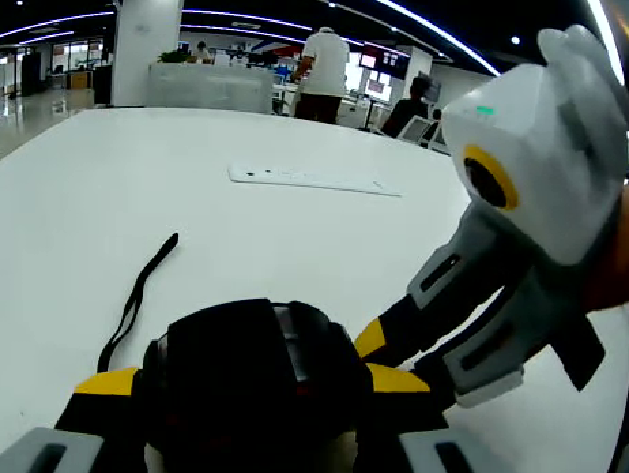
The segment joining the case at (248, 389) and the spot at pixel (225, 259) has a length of 17.5 cm.
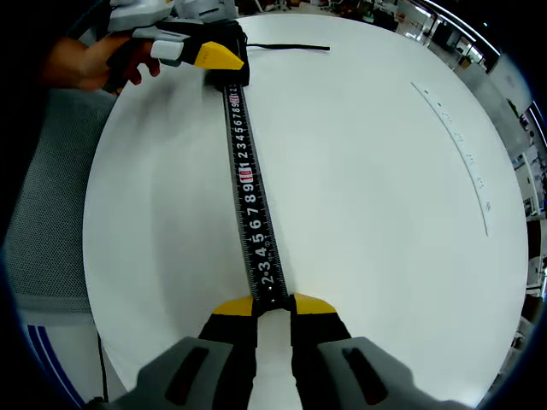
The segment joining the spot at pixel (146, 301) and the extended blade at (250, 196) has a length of 14.1 cm.
